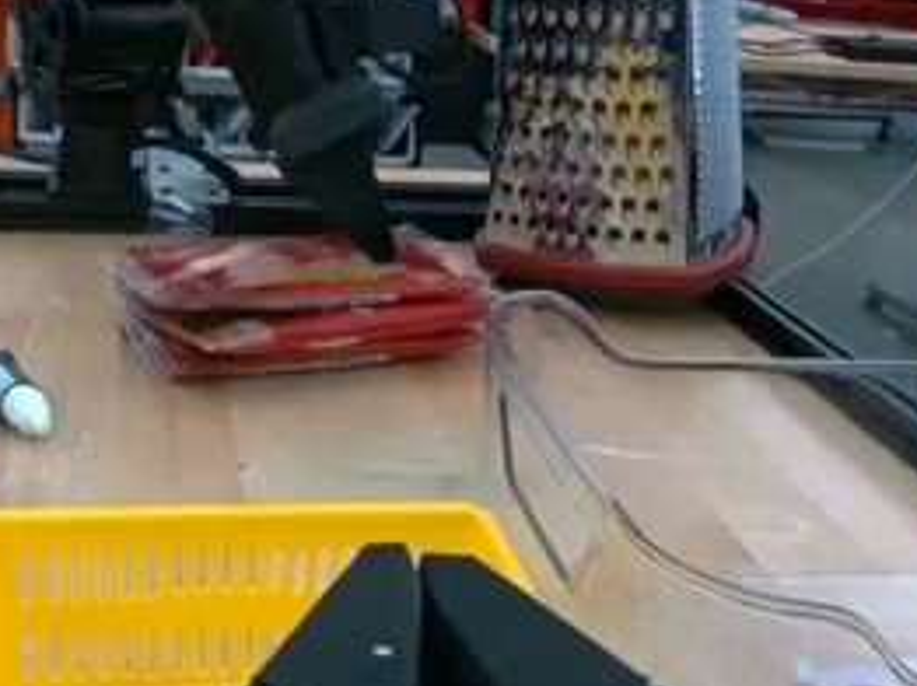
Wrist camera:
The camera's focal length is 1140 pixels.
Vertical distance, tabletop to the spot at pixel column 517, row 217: 3.8 cm
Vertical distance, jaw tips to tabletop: 17.5 cm
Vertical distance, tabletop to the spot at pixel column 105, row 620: 3.3 cm
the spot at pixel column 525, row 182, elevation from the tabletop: 6.0 cm
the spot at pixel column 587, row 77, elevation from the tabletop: 12.4 cm
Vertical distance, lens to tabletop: 24.1 cm
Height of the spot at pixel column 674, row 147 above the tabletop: 9.5 cm
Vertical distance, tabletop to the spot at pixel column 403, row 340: 1.5 cm
